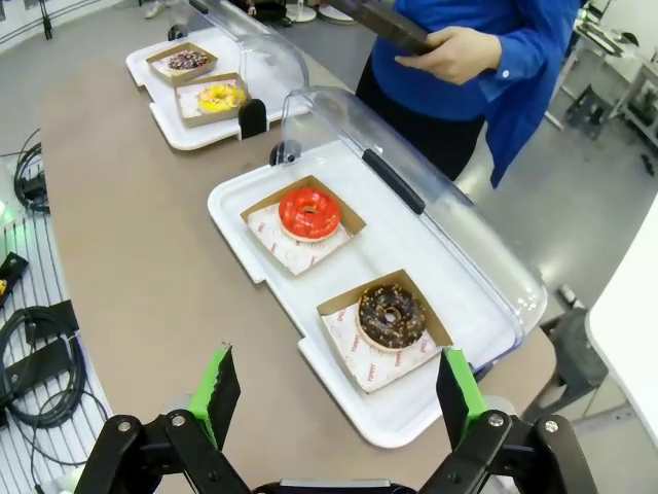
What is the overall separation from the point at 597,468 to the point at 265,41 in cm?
197.7

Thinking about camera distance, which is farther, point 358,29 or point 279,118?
point 358,29

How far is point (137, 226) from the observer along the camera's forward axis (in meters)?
0.530

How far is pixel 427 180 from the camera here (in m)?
0.403

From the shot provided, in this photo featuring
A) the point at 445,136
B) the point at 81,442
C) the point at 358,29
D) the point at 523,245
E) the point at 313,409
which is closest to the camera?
the point at 313,409

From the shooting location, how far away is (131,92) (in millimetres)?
706

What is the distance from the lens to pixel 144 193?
0.564m

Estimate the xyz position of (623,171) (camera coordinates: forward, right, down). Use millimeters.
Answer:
(2568, 2679, -763)

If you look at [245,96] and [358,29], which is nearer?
[245,96]

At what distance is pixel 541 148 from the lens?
2413 millimetres

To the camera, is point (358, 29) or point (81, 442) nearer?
point (81, 442)

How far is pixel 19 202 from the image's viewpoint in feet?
2.160

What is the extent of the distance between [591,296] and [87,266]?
2256mm

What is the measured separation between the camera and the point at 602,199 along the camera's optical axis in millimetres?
2261

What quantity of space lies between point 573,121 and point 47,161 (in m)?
3.672

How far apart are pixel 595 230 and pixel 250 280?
8.077 ft

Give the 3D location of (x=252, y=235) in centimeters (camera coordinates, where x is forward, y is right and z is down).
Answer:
(54.3, -11.4, -3.0)

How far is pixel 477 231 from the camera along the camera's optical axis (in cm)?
38.1

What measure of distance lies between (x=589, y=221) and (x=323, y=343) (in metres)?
2.422

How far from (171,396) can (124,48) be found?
9.364 feet

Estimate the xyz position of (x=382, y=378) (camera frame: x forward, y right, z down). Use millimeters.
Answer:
(453, 68, 156)

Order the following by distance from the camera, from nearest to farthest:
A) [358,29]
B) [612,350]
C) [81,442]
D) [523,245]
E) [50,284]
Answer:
[81,442] < [612,350] < [50,284] < [523,245] < [358,29]

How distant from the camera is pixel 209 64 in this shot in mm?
738
